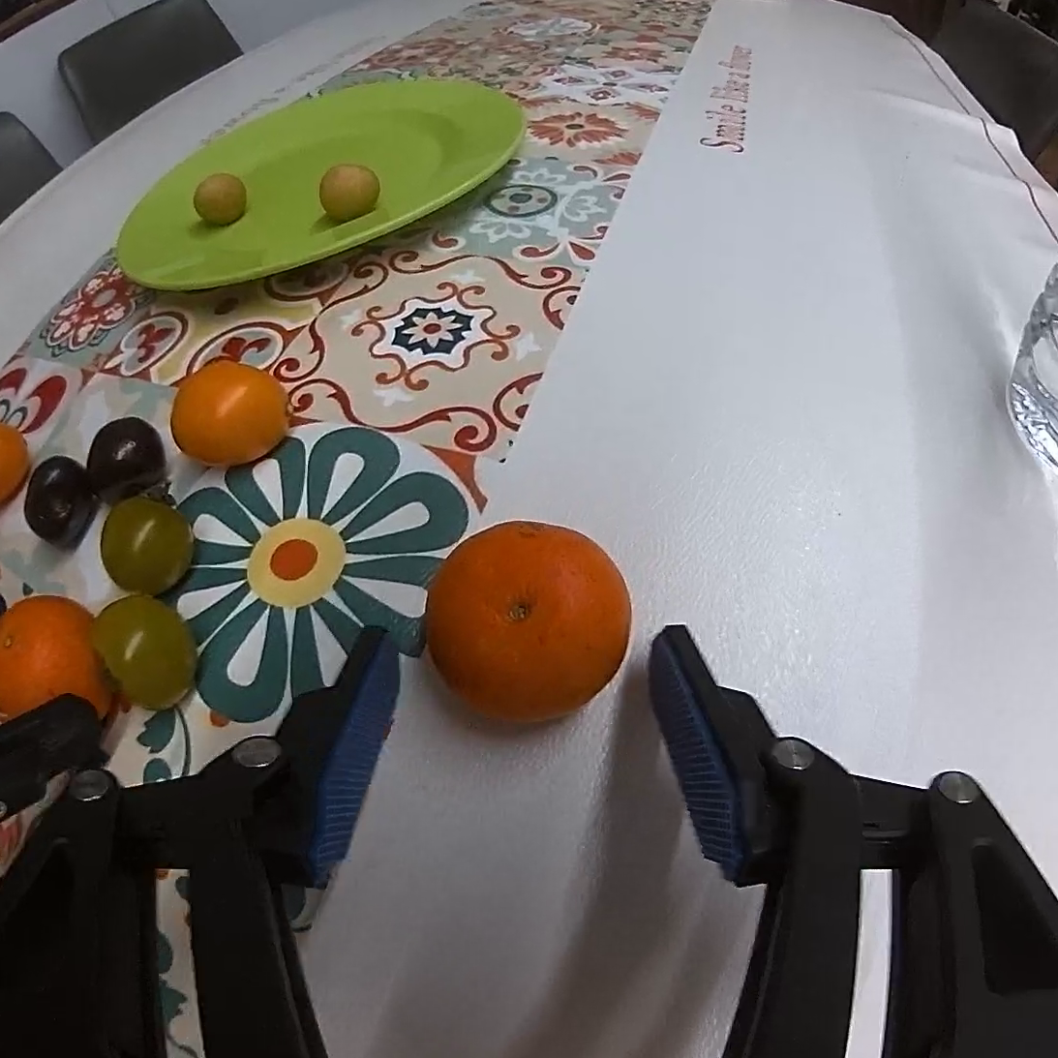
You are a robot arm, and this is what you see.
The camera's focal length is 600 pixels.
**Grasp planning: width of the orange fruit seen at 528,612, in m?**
Width-wise, the orange fruit seen at 528,612 comes in at 0.038 m.

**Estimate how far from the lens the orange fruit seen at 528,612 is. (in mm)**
Along the camera's viewing axis, the orange fruit seen at 528,612 is 104 mm out.

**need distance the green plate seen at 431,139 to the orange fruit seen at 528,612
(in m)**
A string stretched from the green plate seen at 431,139 to the orange fruit seen at 528,612 would measure 0.271 m.

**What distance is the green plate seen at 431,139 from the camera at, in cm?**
In camera coordinates, the green plate seen at 431,139 has a depth of 27.8 cm.

